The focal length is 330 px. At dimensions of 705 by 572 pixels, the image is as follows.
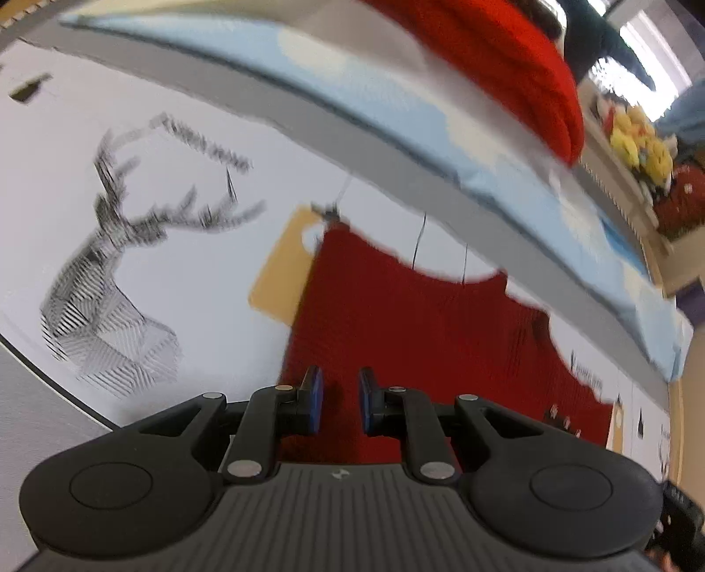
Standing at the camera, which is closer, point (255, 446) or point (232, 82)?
point (255, 446)

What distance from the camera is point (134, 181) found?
0.23 m

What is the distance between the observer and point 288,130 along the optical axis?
327 mm

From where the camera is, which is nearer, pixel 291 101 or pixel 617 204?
pixel 291 101

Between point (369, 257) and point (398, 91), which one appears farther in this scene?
point (398, 91)

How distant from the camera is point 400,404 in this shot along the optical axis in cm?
10.1

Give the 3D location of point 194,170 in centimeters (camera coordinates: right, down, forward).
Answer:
(-13.3, -11.1, 26.0)

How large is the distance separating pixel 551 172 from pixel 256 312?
59.5 centimetres

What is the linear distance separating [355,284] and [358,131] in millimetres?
227

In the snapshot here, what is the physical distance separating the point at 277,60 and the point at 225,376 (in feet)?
1.30

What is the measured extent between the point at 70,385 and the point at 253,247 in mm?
177

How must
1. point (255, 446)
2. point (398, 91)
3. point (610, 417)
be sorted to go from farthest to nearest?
point (398, 91) → point (610, 417) → point (255, 446)

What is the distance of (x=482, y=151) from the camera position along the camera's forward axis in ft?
1.52

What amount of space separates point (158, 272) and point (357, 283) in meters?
0.15

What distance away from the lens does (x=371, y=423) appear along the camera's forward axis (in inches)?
3.88

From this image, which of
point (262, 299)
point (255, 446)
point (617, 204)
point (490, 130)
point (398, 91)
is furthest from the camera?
point (617, 204)

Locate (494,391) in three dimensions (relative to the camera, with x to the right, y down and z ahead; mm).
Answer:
(143, 93, 280)

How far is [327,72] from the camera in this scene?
14.88 inches

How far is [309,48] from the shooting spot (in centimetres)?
37.9

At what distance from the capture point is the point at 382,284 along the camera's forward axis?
10.56 inches

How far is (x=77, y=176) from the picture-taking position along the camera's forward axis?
0.679 feet

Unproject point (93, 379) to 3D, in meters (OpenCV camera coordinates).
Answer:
(-0.166, 0.057, 0.167)

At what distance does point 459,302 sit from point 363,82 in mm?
335
